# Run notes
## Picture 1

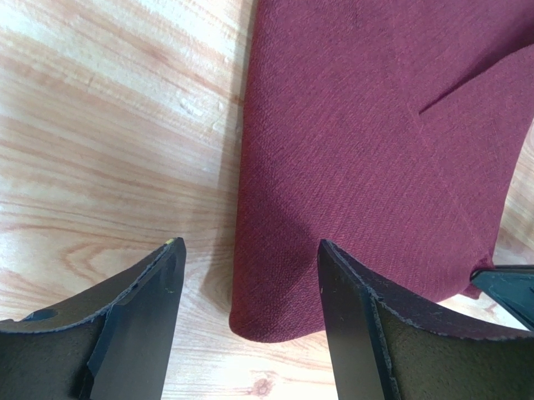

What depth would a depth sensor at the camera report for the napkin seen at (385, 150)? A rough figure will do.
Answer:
203 mm
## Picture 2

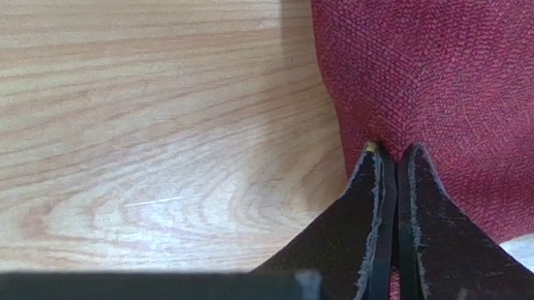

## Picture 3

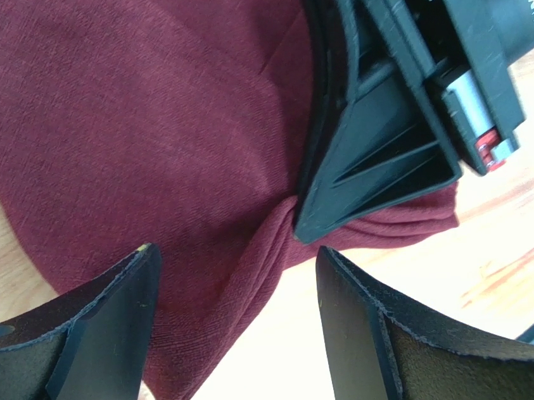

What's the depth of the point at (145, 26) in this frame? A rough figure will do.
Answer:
178 mm
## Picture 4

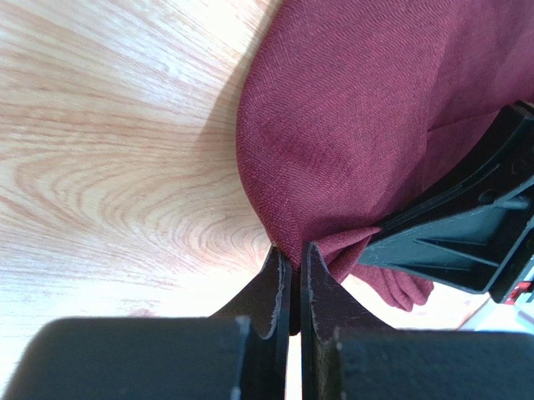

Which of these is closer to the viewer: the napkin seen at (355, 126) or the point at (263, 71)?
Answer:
The point at (263, 71)
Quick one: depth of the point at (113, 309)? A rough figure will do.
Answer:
155 mm
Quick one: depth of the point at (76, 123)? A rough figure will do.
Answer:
112 mm
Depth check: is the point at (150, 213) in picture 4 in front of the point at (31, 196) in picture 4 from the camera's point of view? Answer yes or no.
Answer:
No
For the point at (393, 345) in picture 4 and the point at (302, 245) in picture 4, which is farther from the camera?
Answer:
The point at (302, 245) in picture 4
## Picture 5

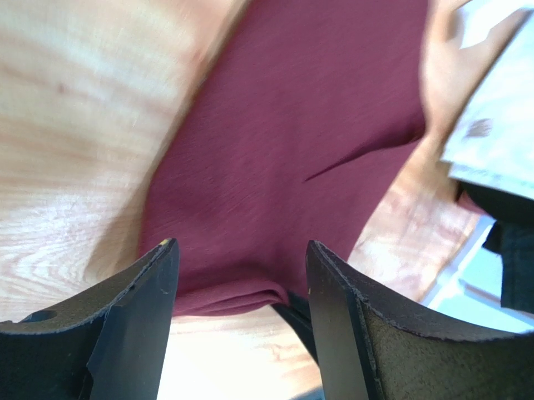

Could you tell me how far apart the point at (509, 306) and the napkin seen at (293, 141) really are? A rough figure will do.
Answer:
347 mm
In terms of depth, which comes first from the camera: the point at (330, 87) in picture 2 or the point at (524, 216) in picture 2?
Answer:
The point at (330, 87) in picture 2
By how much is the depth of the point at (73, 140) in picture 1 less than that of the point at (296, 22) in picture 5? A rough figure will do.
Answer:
95 mm
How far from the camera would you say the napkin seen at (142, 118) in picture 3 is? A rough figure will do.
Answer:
177 mm
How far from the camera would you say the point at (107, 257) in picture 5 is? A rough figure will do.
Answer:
185 mm
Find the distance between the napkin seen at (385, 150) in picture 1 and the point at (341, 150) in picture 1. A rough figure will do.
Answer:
33 mm
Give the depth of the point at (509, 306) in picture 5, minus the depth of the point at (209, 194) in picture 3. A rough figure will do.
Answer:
228 mm
